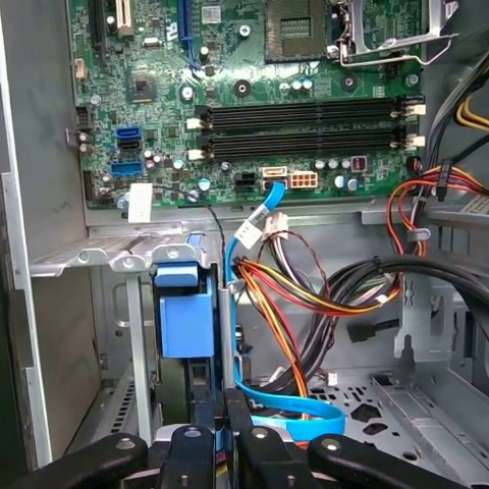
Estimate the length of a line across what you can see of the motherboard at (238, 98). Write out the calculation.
Physical span ~ 24.8 cm
Edges: (75, 105), (420, 92)
Span in the image = sqrt((420 - 75)**2 + (105 - 92)**2) = 345 px
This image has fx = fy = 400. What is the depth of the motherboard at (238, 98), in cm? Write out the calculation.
Depth = focal length * physical span / span in the image = 400 * 24.8 / 345 = 28.8 cm
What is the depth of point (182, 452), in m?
0.103
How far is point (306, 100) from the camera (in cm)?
28.8
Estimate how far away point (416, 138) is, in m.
0.271
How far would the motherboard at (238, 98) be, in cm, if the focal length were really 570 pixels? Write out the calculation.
Depth = focal length * physical span / span in the image = 570 * 24.8 / 345 = 41.0 cm
